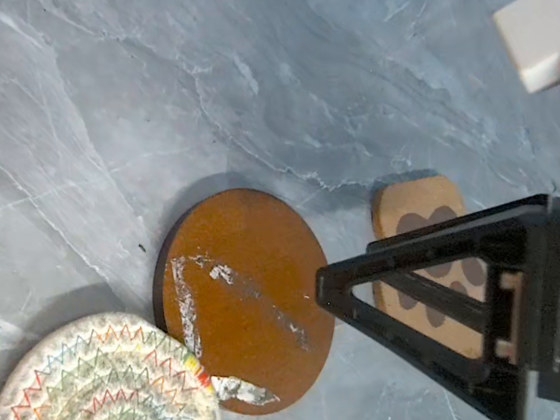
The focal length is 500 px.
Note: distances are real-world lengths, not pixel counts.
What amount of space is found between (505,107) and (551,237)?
34.2 centimetres

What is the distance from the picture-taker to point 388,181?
0.37 m

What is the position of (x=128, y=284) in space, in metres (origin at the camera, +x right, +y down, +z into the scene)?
(-0.074, 0.033, 0.231)

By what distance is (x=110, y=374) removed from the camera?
20.9 cm

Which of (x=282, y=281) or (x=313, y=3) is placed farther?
(x=313, y=3)

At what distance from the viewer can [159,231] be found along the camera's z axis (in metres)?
0.25

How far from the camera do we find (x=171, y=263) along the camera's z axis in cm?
23.7

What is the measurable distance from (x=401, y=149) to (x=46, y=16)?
0.25 m

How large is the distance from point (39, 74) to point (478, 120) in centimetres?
35.3

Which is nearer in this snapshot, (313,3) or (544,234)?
(544,234)

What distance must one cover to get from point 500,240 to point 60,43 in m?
0.20

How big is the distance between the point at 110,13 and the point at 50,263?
12.9cm

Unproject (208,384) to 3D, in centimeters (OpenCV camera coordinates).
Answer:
(-3.5, 7.7, 23.5)

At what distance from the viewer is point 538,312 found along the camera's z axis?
0.17 metres

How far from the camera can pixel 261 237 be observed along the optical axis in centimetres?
27.5

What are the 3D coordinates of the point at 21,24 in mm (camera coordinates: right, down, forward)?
(-124, -84, 221)

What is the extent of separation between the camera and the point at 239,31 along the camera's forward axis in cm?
31.0

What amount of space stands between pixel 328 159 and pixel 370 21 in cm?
11.7

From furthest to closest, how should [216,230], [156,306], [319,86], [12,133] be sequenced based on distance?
[319,86]
[216,230]
[156,306]
[12,133]

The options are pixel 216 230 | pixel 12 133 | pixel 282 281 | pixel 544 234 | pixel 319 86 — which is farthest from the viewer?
pixel 319 86

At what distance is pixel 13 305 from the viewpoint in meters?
0.19

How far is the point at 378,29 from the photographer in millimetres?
398

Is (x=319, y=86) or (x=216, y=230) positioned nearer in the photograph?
(x=216, y=230)
